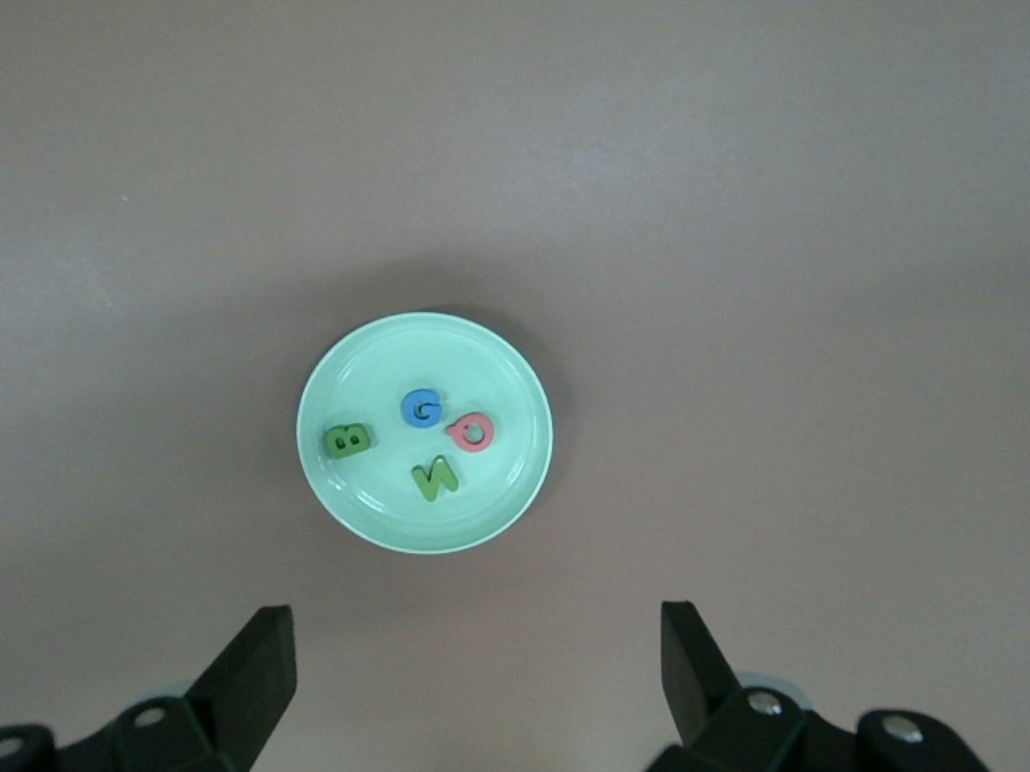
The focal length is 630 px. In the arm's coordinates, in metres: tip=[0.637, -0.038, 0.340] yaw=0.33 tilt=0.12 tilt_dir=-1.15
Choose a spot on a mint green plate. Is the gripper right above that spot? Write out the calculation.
Mint green plate: at (346, 484)
Where the gripper would land: (495, 362)
Error right in the image ≈ -0.123 m
Error up in the image ≈ -0.100 m
Image right, in the arm's axes = (cos(yaw), sin(yaw)) = (cos(0.33), sin(0.33)) = (0.946, 0.324)
Image up, in the arm's axes = (-sin(yaw), cos(yaw)) = (-0.324, 0.946)
Move = error right * image right + error up * image up = -0.123 * (0.946, 0.324) + (-0.100) * (-0.324, 0.946) = (-0.084, -0.134) m
Target = tip + move = (0.637, -0.038) + (-0.084, -0.134) = (0.553, -0.172) m
Length of the move = sqrt((-0.084)^2 + (-0.134)^2) = 0.158 m
Lined up (within 0.02 m)? 0.158 >= 0.02, so no
